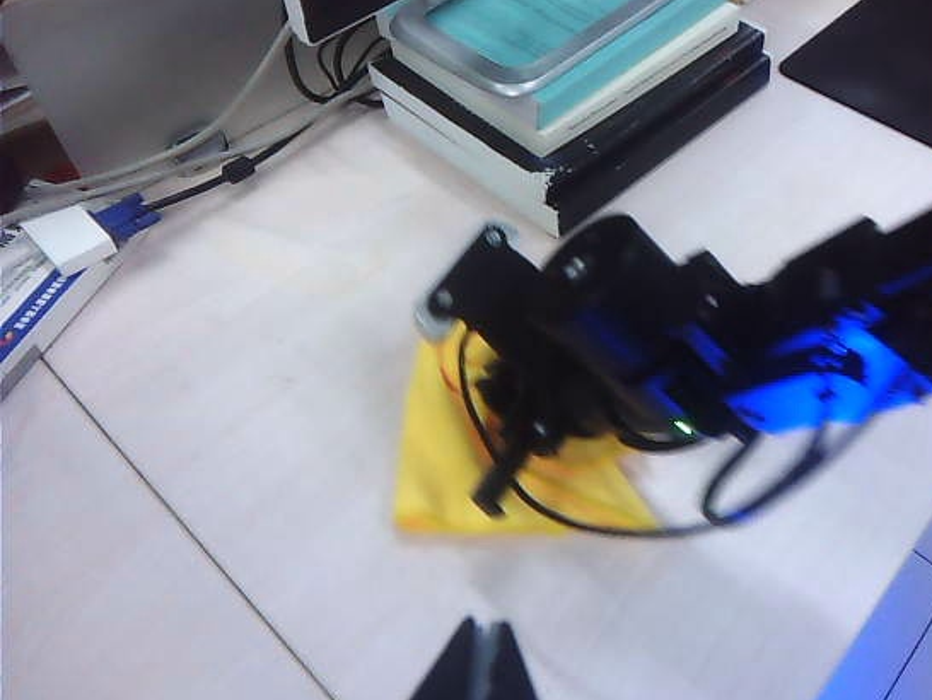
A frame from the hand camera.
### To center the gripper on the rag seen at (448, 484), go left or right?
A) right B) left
B) left

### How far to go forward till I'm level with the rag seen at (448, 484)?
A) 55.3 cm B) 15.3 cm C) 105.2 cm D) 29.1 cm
D) 29.1 cm

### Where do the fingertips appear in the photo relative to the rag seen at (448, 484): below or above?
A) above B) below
B) below

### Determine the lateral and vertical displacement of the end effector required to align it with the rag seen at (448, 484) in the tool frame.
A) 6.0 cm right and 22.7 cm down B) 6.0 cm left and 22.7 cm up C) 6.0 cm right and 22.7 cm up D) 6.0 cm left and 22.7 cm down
D) 6.0 cm left and 22.7 cm down

